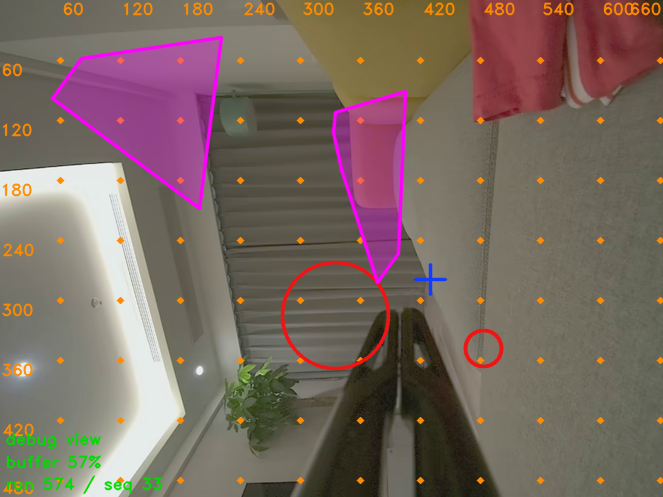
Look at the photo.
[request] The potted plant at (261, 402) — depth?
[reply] From the viewpoint of this photo, the potted plant at (261, 402) is 10.5 ft away.
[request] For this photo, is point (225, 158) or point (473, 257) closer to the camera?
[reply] For point (225, 158) versus point (473, 257), closer to the camera is point (473, 257).
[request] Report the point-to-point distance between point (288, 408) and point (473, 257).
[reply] In the real scene, point (288, 408) and point (473, 257) are separated by 10.8 ft, point to point.
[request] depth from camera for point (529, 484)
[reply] Point (529, 484) is at a depth of 0.8 ft.
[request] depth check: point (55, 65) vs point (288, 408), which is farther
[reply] Between point (55, 65) and point (288, 408), the object deeper in the scene is point (288, 408).
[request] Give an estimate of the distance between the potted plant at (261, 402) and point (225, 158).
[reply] Measured in 3D, the distance from the potted plant at (261, 402) to point (225, 158) is 7.1 ft.
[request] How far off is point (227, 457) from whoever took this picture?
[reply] From the look of it, point (227, 457) is 10.1 ft from the camera.
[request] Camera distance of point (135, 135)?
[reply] The camera is separated from point (135, 135) by 10.1 ft.
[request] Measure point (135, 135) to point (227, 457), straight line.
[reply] The distance separating point (135, 135) and point (227, 457) is roughly 8.4 ft.
